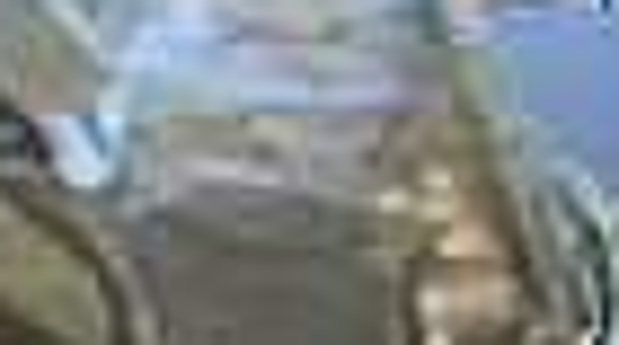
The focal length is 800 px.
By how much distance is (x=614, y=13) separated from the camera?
24.53 inches

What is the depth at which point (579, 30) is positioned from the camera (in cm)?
60.9

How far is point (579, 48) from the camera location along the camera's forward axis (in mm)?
604

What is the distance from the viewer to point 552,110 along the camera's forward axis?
58.0 centimetres
